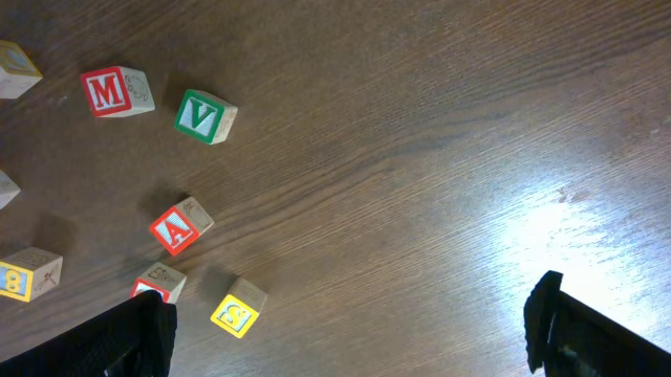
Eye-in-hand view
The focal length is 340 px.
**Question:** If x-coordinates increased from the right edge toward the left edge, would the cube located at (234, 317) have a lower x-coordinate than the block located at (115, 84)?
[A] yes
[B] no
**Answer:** A

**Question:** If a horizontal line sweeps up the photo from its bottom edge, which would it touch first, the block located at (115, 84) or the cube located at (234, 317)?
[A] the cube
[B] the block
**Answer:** A

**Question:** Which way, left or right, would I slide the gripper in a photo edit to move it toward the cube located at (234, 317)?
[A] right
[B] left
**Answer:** B

